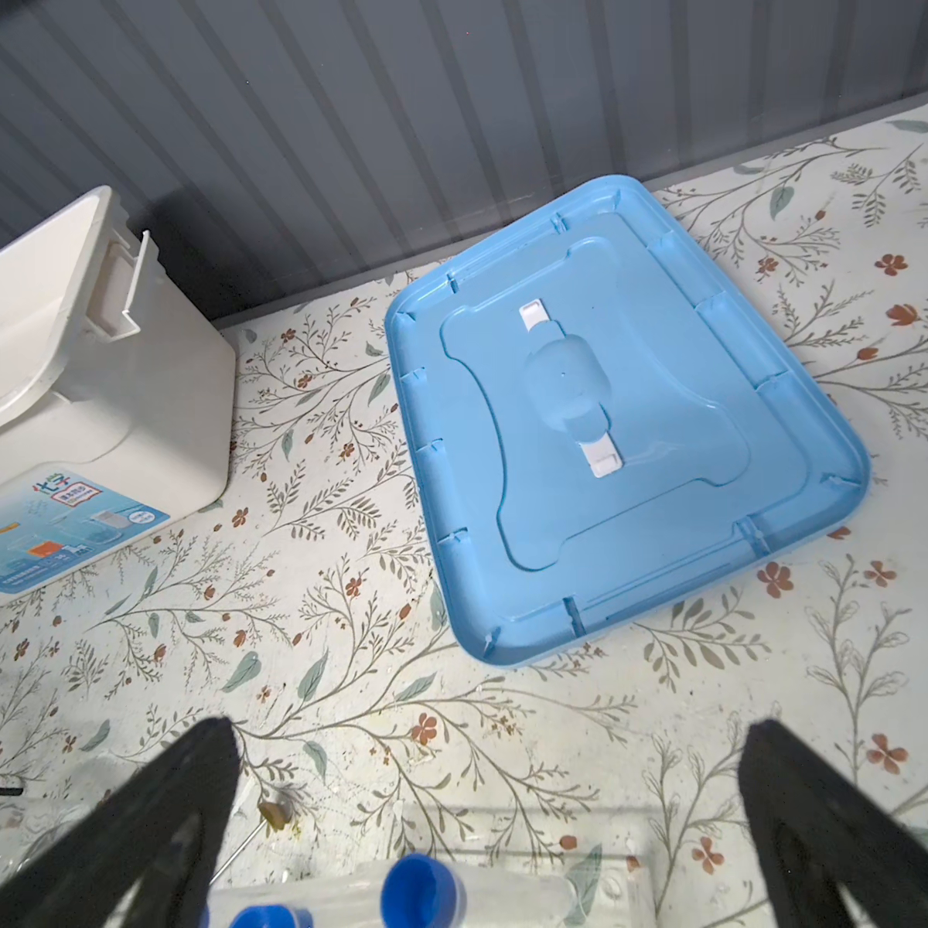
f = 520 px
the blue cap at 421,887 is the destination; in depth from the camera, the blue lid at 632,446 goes closer
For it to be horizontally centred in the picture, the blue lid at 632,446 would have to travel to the left.
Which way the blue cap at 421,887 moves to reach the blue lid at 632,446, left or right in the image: right.
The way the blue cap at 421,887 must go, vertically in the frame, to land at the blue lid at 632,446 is up.
